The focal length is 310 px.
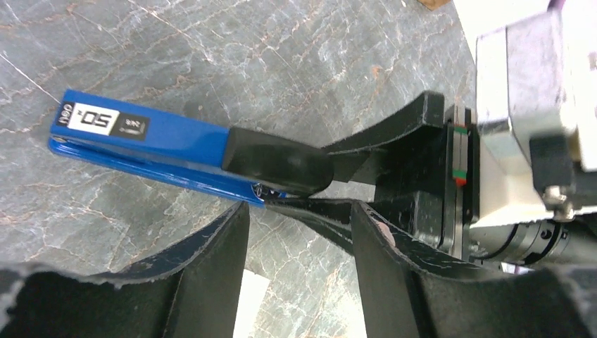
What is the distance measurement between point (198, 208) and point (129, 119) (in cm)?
7.8

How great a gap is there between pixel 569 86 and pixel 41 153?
0.748 ft

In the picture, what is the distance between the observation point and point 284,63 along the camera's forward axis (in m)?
0.265

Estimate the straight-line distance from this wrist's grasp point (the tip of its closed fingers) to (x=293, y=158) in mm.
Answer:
36

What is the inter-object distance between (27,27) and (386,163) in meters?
0.216

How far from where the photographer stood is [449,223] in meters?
0.129

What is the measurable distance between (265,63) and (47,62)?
0.143 m

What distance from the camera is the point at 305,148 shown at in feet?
0.585

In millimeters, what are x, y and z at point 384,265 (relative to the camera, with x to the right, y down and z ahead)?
(23, 28, 88)

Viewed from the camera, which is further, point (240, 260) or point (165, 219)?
point (165, 219)

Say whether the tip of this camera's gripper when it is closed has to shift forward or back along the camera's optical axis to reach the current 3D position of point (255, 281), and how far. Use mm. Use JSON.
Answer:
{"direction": "forward", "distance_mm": 61}

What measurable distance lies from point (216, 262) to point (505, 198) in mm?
108

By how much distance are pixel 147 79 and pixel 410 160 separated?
0.174 m

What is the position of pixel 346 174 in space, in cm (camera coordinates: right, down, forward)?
(3.0, 0.3, 21.6)

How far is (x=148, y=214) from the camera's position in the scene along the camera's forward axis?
0.190m

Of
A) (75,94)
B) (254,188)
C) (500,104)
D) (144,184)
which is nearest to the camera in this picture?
(500,104)

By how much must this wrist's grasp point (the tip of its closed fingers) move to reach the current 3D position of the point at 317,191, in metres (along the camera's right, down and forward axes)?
(0.011, -0.006, 0.035)

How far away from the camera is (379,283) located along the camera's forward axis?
0.311 ft

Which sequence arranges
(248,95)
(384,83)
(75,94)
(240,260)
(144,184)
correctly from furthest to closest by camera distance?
(384,83) > (248,95) > (144,184) > (75,94) > (240,260)

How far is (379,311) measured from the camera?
94 millimetres

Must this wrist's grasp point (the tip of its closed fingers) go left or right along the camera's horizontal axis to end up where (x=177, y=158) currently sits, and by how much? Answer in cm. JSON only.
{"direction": "left", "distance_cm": 6.4}

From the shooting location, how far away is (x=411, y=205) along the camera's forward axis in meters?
0.133

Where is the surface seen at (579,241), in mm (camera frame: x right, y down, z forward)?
(146, 38, 159)

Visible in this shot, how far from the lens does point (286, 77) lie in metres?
0.265

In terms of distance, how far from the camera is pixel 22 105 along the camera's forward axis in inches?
6.29

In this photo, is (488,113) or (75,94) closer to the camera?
(488,113)

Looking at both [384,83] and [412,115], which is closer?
[412,115]
